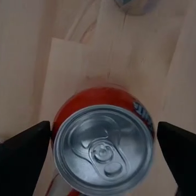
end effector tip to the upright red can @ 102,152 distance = 0.7 in.
